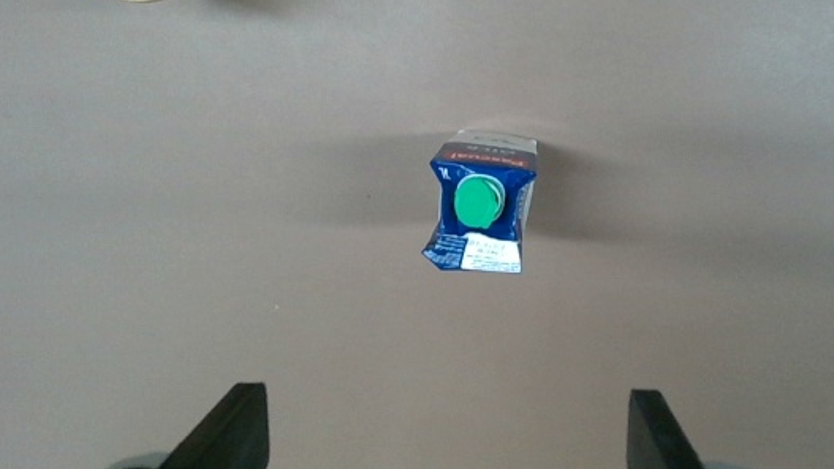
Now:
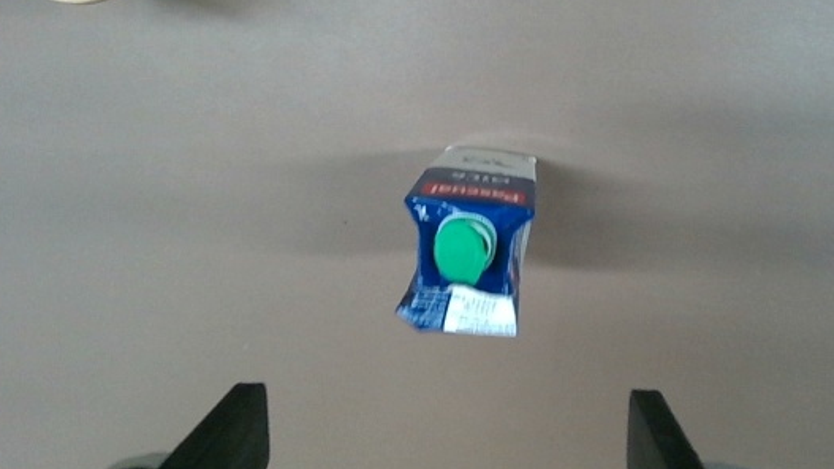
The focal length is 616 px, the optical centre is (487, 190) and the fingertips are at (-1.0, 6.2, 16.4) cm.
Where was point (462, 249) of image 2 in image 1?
[477, 201]
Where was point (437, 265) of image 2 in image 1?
[456, 214]
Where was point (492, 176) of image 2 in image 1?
[501, 149]
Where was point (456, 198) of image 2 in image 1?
[472, 163]
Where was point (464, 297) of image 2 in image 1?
[478, 242]
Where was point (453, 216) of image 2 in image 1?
[470, 176]
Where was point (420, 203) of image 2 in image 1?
[442, 165]
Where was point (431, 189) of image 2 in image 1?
[451, 155]
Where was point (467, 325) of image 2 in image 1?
[481, 263]
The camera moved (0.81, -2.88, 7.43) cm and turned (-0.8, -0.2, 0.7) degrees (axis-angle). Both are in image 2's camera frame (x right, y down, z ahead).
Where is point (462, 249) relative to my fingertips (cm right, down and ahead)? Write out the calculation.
Match in image 1: (477, 201)
Lens distortion: small
With the camera's turn undone = (477, 201) rotated by (0.8, 0.2, -0.7) degrees = (479, 193)
Disparity in y = 193 - 249 = -56 px
Pixels from centre = 193 - 190 = 3 px
Depth = (focal length * move down - pixels from centre * move ahead) / disparity = (616 * (-2.88) - 3 * 7.43) / (-56) = (-1774.08 - 22.29) / (-56) = -1796.37 / (-56) = 32.1 cm
Right of the camera = (x - centre x) * depth / focal length = (462 - 487) * 32.1 / 616 = -1.3 cm
Down from the camera = (y - centre y) * depth / focal length = (249 - 190) * 32.1 / 616 = 3.1 cm
Offset = (right, down, depth) - fingertips = (-1.3, 3.1, 32.1) - (-1.0, 6.2, 16.4) = (-0.3, -3.1, 15.7) cm
Is that point where the fingertips would close? no
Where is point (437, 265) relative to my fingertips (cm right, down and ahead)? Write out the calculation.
Match in image 1: (456, 214)
Lens distortion: small
With the camera's turn undone = (456, 214) rotated by (0.8, 0.2, -0.7) degrees = (458, 206)
Disparity in y = 206 - 265 = -59 px
Pixels from centre = 206 - 190 = 16 px
Depth = (focal length * move down - pixels from centre * move ahead) / disparity = (616 * (-2.88) - 16 * 7.43) / (-59) = (-1774.08 - 118.88) / (-59) = -1892.96 / (-59) = 32.1 cm
Right of the camera = (x - centre x) * depth / focal length = (437 - 487) * 32.1 / 616 = -2.6 cm
Down from the camera = (y - centre y) * depth / focal length = (265 - 190) * 32.1 / 616 = 3.9 cm
Offset = (right, down, depth) - fingertips = (-2.6, 3.9, 32.1) - (-1.0, 6.2, 16.4) = (-1.6, -2.3, 15.7) cm
Is that point where the fingertips would close? no
